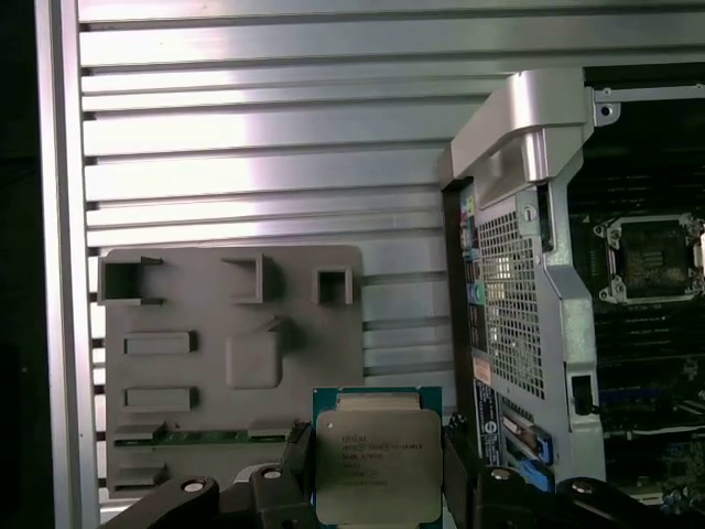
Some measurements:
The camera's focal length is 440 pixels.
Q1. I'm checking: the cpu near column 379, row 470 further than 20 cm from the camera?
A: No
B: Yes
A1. A

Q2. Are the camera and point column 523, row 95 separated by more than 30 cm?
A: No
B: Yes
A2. A

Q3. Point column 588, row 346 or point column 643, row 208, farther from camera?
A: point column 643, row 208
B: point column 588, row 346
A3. A

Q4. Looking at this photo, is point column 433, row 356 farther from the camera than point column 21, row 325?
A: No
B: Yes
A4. A

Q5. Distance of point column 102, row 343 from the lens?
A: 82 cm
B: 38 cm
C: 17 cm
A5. B

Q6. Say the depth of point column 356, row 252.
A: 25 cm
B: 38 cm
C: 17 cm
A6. B

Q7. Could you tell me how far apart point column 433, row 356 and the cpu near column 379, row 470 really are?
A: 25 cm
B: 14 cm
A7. A

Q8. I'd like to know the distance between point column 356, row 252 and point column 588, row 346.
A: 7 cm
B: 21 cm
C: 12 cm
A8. B

